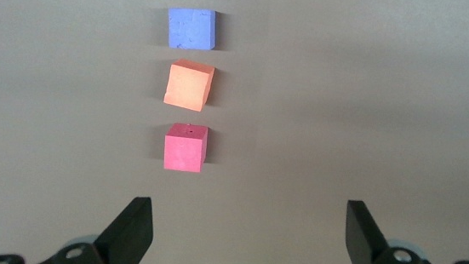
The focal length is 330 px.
Is the separation between the pinkish-red cube at [185, 141] and the tool tip below 530 millimetres?
=> Yes.
What offset, measured in the gripper's frame, separates the fingertips from the block at [189, 81] (millimetres)? A rough figure will do. Leave out the unit. Count right and down and forward as positive.
=> [-116, -51, +350]
